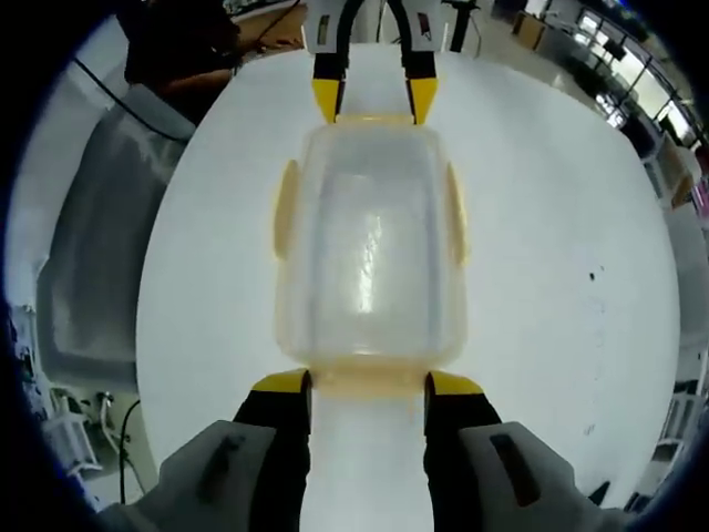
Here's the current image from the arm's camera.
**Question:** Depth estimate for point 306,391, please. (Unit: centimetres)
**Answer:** 8.9 centimetres

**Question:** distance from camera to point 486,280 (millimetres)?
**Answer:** 193 millimetres

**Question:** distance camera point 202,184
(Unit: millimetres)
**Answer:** 234 millimetres

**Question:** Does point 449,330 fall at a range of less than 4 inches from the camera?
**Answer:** no

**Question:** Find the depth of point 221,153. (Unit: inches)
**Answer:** 9.7 inches

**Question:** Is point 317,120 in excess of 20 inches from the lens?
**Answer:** no

